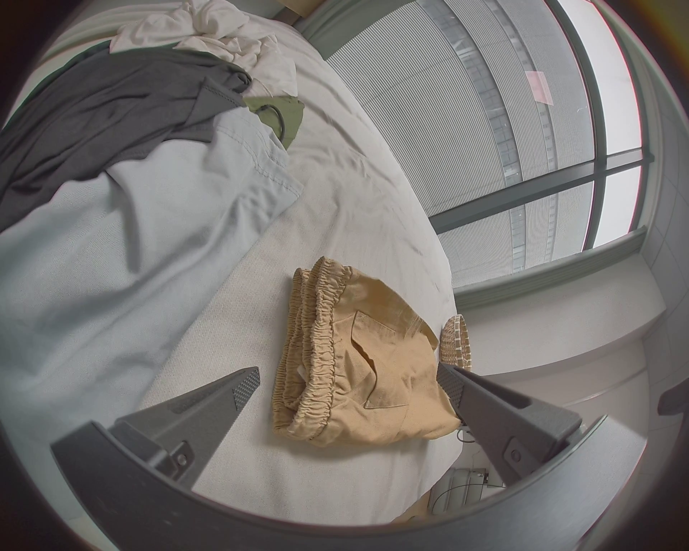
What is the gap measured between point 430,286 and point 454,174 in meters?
0.973

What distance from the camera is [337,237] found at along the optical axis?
0.894 feet

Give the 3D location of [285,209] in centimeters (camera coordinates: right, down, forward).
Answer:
(-6.7, -7.6, 19.7)

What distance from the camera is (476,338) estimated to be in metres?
1.642

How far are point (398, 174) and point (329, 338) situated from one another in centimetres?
91.9

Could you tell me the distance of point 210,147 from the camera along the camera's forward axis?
114 millimetres

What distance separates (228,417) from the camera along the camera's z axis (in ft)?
0.190

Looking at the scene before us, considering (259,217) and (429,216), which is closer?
(259,217)

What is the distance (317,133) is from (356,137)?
8.59 inches

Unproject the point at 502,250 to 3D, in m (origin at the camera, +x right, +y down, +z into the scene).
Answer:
(1.404, -0.233, 1.339)

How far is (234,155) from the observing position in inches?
5.10

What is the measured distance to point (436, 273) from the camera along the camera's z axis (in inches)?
32.10

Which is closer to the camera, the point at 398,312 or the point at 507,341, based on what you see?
the point at 398,312

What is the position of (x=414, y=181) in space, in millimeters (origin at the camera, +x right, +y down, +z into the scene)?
(492, -672, 1176)

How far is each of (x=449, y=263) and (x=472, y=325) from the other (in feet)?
2.588

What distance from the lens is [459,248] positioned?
4.717ft

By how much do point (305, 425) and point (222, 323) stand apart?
96 millimetres

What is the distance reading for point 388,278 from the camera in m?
0.374

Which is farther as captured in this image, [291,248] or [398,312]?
[398,312]

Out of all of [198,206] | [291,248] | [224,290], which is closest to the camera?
[198,206]

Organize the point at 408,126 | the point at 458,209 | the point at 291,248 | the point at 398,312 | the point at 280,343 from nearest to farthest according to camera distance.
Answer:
the point at 280,343, the point at 291,248, the point at 398,312, the point at 408,126, the point at 458,209

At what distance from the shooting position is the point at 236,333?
5.18 inches

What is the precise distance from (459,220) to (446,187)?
0.861ft
